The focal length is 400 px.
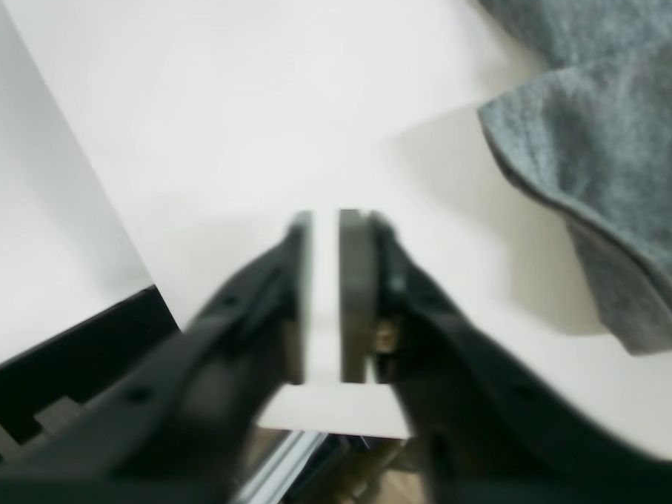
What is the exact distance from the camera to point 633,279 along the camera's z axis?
0.151 metres

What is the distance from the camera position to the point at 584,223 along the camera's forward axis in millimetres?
151

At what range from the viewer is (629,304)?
0.521 feet

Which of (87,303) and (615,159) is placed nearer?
(615,159)

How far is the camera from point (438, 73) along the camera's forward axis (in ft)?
0.588

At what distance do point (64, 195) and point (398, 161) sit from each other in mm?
465

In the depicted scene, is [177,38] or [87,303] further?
[87,303]

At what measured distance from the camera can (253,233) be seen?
289 millimetres

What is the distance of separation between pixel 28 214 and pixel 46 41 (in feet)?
0.717

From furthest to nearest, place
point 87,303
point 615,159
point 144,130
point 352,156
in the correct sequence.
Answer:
point 87,303, point 144,130, point 352,156, point 615,159

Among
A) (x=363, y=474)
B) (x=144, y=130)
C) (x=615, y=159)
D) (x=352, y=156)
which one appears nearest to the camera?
(x=615, y=159)

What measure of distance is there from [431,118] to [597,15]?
0.070 m

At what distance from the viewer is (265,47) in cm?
22.4

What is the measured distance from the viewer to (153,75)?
280mm

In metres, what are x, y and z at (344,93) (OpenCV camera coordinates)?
(0.005, -0.082, 0.210)

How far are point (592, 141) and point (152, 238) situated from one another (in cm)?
33.6

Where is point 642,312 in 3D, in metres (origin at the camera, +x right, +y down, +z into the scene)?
(0.120, 0.024, 0.156)

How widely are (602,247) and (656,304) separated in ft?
0.093

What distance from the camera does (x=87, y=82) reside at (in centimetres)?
32.9

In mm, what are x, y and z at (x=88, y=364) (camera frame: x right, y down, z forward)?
(-589, 268, 949)

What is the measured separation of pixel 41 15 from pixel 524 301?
1.390 feet

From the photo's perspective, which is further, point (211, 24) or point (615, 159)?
point (211, 24)

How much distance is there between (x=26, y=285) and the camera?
0.467 metres
